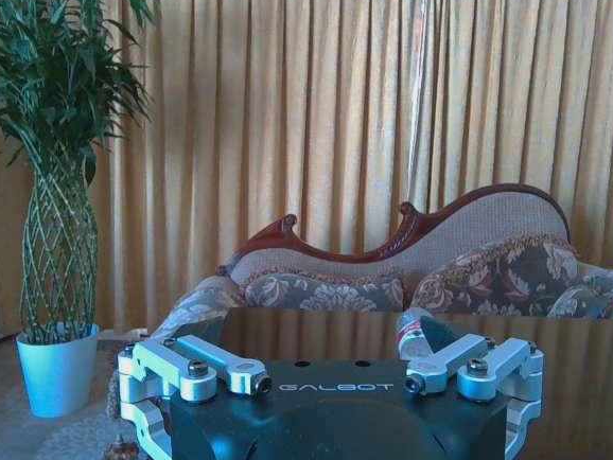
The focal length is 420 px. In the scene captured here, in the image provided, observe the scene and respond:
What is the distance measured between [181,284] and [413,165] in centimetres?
157.9

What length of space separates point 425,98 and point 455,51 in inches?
13.05

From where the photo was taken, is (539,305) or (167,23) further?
(167,23)

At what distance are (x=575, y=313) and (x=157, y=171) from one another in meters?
2.18

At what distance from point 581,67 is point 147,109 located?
259.7 cm

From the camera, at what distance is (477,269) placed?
176.7 centimetres

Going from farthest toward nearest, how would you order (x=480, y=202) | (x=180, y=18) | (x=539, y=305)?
(x=180, y=18)
(x=480, y=202)
(x=539, y=305)

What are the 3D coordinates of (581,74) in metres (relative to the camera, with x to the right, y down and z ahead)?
(1.653, -0.935, 2.500)

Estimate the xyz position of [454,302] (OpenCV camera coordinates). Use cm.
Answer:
(60.8, 29.9, 172.2)

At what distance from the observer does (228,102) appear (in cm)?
244.5

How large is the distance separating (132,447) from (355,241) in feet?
5.59

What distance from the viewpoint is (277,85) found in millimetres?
2440

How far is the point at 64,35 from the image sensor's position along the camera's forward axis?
162.5 centimetres

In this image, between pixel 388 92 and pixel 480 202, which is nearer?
pixel 480 202

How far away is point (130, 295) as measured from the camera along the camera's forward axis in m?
2.53

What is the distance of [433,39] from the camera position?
2.44 meters

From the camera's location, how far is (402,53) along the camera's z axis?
2.43 meters

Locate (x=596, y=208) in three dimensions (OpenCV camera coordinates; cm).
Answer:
(179.3, -13.5, 257.9)

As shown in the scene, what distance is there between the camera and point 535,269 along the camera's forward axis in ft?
5.72

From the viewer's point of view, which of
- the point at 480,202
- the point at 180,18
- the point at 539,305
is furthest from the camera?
the point at 180,18

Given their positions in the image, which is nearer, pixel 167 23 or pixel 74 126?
pixel 74 126

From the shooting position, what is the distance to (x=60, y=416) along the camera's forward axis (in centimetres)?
181.6

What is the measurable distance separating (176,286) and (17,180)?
1123 millimetres
